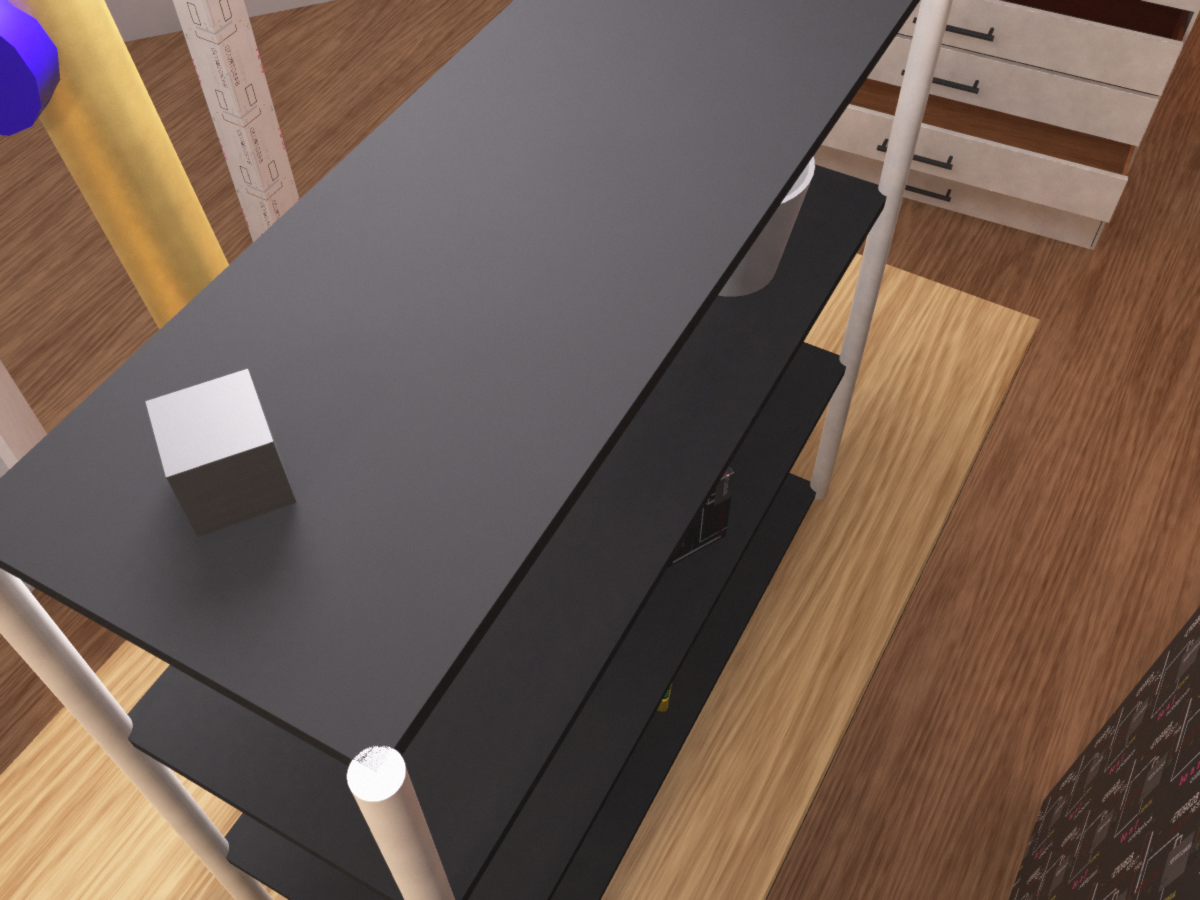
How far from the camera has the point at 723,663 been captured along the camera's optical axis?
2.891ft

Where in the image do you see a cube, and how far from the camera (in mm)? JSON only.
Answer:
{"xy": [219, 453], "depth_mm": 357}

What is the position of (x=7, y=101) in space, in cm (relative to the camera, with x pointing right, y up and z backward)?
(-30.3, 17.8, -58.4)

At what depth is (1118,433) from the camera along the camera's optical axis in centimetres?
220.7

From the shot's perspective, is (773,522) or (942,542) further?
(942,542)

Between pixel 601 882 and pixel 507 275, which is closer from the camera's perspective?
pixel 507 275

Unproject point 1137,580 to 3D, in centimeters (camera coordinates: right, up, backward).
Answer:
(94.4, -22.9, -200.6)

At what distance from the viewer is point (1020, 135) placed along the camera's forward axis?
2.390 metres

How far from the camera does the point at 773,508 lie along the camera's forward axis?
96.9 cm

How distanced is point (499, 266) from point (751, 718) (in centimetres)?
51.6

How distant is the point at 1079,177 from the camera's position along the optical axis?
2.180m

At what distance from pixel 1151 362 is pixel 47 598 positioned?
215.9cm

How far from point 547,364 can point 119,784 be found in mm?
599

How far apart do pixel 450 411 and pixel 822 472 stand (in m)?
0.597

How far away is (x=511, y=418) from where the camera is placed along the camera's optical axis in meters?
0.408

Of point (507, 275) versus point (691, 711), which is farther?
point (691, 711)

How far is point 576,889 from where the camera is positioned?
2.554ft

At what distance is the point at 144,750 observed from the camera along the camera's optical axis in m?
0.507
